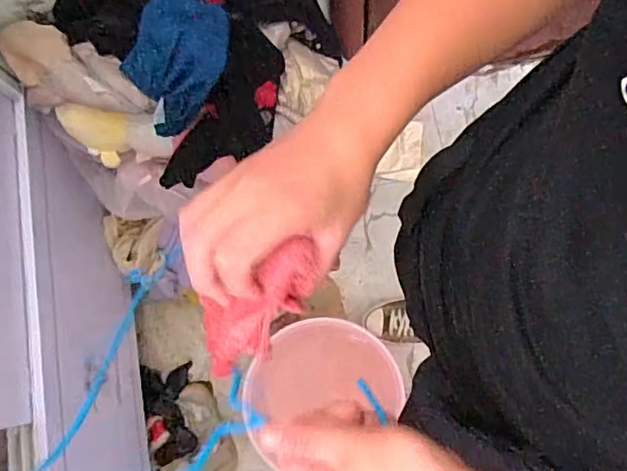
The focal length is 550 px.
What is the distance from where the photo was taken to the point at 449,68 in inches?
14.52

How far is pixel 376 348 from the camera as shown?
1262mm

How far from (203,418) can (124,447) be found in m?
0.179

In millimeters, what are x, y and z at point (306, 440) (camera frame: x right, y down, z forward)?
(-3, 125, 340)

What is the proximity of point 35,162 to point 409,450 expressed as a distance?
3.263 ft

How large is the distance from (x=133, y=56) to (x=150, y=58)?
0.026m

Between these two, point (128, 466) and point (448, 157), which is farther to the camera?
point (128, 466)

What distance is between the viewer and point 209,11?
862 millimetres

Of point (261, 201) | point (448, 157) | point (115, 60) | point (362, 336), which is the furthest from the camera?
point (362, 336)

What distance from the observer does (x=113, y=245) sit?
124.6 cm

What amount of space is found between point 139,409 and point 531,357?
44.79 inches

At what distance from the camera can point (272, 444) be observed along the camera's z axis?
13.85 inches

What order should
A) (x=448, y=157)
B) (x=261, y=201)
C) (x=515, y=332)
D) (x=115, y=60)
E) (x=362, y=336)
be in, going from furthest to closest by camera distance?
(x=362, y=336), (x=115, y=60), (x=448, y=157), (x=515, y=332), (x=261, y=201)

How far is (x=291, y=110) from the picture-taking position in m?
0.984

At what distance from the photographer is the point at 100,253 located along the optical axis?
1.237m

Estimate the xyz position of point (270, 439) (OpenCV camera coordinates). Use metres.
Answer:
(-0.027, 0.130, 0.354)

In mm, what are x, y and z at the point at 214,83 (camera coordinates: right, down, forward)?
(-156, -242, 891)

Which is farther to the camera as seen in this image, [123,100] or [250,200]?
[123,100]

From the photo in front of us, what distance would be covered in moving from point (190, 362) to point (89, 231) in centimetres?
40.4

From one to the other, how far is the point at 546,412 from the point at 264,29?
764mm

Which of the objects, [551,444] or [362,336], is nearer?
[551,444]

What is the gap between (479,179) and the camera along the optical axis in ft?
1.415

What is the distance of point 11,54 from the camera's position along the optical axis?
93.5 centimetres
